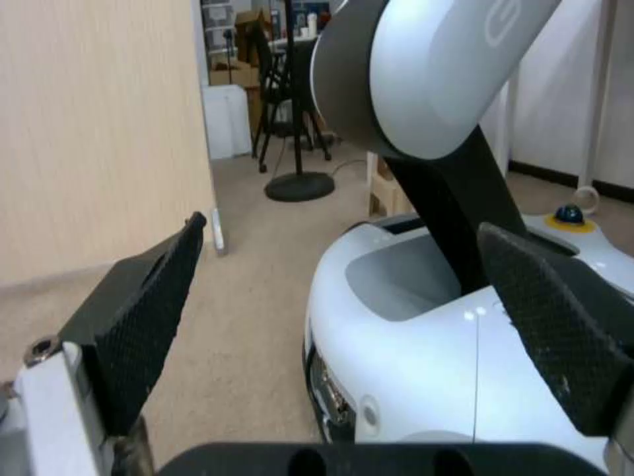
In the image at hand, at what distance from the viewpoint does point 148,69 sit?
1.098 m

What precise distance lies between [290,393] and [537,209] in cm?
128.6

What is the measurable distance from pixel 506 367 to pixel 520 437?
0.177 ft

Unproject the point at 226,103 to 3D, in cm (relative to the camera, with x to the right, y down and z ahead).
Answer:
(-80.0, -88.4, 279.0)

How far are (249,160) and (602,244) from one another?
2.334m

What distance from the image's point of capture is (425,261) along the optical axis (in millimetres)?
601

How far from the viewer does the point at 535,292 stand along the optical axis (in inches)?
3.60

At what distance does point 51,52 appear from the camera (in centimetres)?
100.4

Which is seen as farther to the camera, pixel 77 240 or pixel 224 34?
pixel 224 34

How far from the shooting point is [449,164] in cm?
37.2

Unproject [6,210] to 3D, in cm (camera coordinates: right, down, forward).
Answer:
(-103.4, -7.0, 105.4)

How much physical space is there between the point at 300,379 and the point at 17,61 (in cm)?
113.7

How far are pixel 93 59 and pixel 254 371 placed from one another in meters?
0.952

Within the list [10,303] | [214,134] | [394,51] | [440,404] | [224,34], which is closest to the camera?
[394,51]

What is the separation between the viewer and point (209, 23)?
3.624 m

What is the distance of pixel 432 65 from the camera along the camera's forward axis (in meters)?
0.280

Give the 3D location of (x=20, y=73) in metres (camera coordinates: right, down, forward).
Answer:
(-0.928, -0.388, 0.991)

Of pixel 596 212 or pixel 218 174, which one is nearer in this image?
pixel 596 212

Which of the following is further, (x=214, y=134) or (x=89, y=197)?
(x=214, y=134)

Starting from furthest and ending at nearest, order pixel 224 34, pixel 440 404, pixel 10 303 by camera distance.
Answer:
1. pixel 224 34
2. pixel 10 303
3. pixel 440 404

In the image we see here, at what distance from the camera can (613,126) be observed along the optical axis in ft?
4.398

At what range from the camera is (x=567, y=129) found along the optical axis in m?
1.538

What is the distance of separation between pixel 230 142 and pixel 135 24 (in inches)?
70.64
